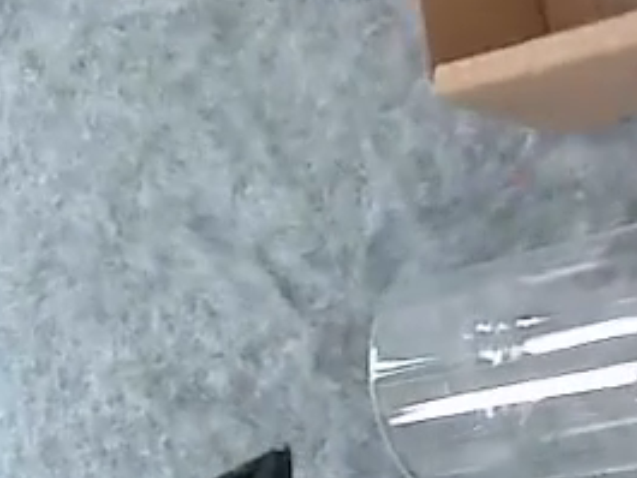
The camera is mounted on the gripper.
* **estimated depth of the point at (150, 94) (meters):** 0.300
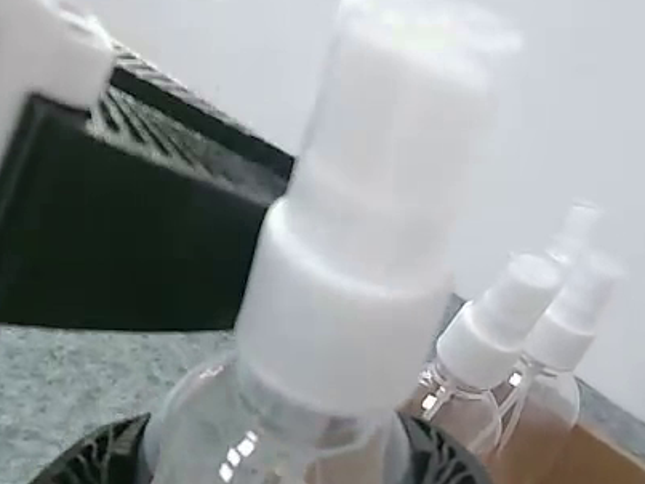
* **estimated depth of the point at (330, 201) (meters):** 0.081
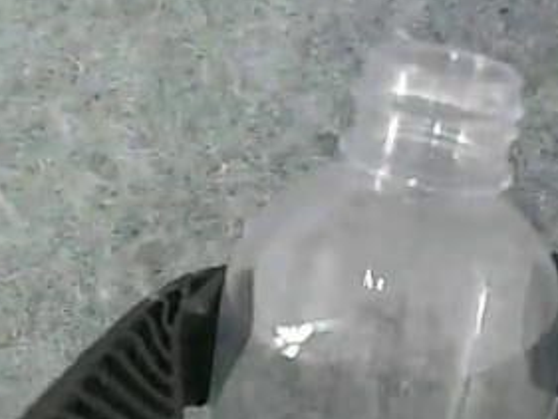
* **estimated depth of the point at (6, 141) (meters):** 0.215
